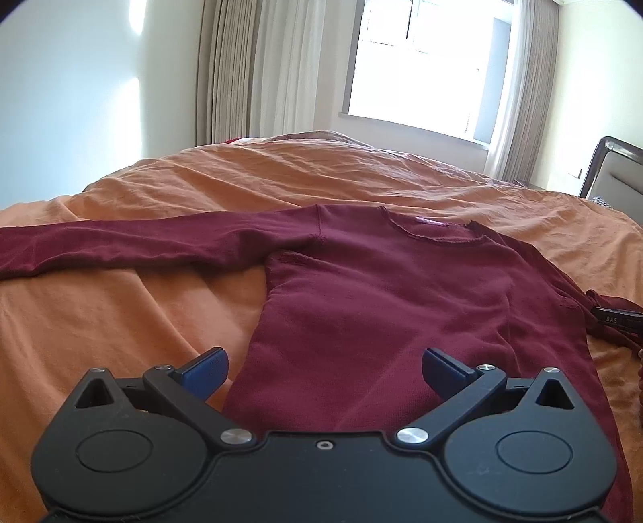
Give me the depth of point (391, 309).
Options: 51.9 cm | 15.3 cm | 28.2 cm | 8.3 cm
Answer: 28.2 cm
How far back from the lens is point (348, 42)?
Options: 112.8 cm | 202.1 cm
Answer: 202.1 cm
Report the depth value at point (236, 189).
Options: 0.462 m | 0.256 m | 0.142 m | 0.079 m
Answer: 0.462 m
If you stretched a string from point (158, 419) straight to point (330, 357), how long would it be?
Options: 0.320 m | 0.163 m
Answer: 0.163 m
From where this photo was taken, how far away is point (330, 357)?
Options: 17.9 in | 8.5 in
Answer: 8.5 in
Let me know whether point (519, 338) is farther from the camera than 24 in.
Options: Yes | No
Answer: No
